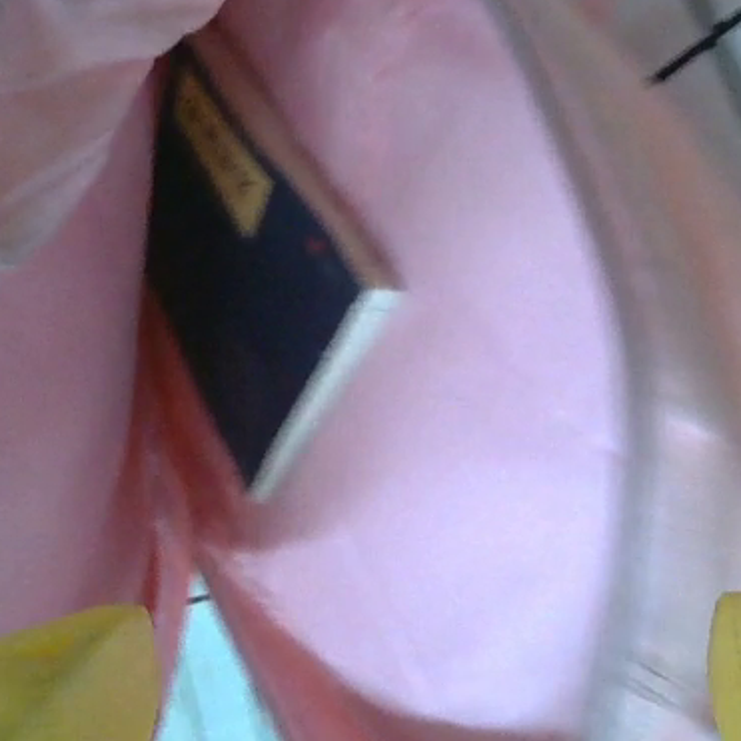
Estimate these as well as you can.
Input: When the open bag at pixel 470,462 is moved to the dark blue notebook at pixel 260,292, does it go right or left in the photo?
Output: Left.
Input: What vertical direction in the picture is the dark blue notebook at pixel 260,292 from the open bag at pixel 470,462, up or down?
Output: Up.
